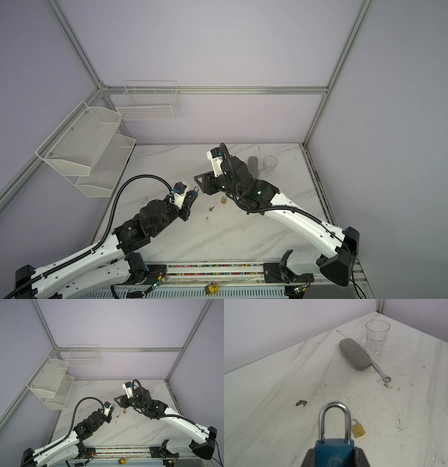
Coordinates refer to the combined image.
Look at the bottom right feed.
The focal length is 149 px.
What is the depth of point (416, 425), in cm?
35.6
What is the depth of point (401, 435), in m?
0.34
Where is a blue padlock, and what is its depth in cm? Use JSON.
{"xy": [334, 463], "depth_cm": 8.9}
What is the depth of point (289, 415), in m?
0.39
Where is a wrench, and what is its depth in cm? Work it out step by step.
Pixel: (381, 371)
Opposite edges: (371, 364), (389, 381)
Size in pixels = sqrt((389 - 371)^2 + (381 - 364)^2) = 25 px
Real size ≈ 8.5 cm
Depth = focal length * real size / size in pixels = 149 * 8.5 / 25 = 50.7 cm
